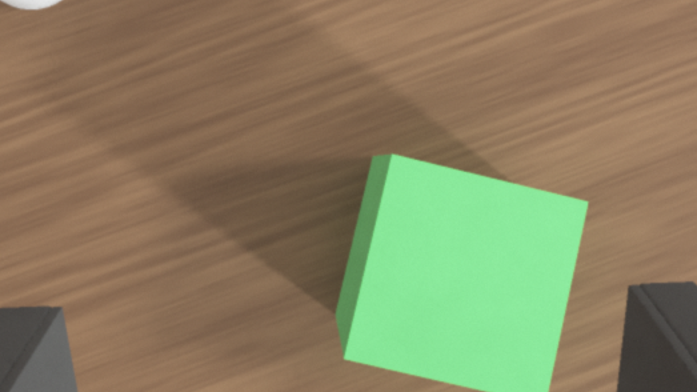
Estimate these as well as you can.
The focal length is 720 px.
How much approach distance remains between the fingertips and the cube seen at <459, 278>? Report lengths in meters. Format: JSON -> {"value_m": 0.082}
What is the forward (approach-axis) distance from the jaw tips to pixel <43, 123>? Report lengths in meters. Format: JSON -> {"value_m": 0.141}
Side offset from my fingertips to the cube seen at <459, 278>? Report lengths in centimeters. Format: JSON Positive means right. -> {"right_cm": 2.9}
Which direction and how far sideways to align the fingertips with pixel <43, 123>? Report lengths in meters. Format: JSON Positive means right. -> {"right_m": -0.093}
